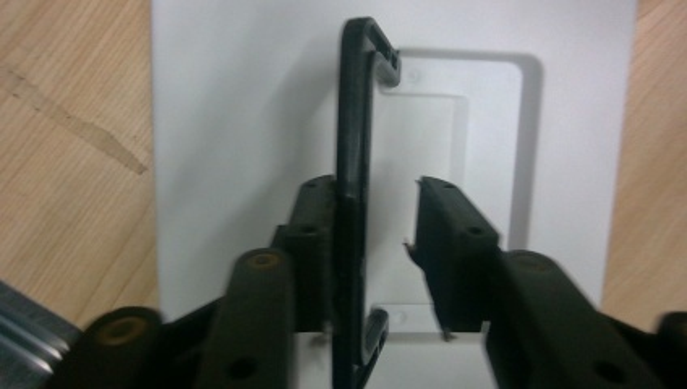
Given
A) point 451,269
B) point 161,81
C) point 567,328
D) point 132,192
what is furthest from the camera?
point 132,192

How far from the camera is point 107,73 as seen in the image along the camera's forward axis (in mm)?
152

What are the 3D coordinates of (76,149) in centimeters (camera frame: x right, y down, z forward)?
(-11.9, -2.0, 15.6)

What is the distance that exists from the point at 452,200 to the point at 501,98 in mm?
67

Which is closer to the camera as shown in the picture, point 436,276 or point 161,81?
point 436,276

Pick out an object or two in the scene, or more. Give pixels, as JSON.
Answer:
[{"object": "black handle", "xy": [357, 153]}]

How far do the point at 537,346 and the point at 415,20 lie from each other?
0.379 feet

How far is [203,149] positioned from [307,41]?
57 millimetres

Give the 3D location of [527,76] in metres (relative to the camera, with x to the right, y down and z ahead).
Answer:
(0.069, -0.044, 0.132)

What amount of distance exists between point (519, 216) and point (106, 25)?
0.19m

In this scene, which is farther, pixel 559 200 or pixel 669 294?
pixel 669 294

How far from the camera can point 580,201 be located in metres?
0.14

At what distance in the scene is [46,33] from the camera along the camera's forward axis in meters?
0.15

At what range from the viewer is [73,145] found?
156mm

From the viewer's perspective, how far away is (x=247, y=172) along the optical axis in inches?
5.37

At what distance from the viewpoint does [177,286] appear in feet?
0.45

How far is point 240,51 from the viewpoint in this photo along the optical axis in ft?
0.43

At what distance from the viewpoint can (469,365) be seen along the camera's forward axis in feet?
0.47
